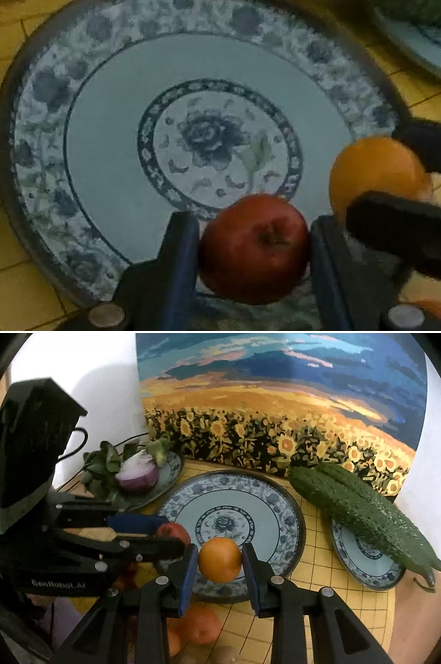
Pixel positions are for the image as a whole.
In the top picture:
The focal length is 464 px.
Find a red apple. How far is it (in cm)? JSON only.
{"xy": [256, 248], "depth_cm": 11.0}
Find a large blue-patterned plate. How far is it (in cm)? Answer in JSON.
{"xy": [88, 122], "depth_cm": 17.2}
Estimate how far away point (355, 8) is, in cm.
28.2
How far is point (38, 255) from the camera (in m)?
0.123
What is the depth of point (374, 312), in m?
0.080
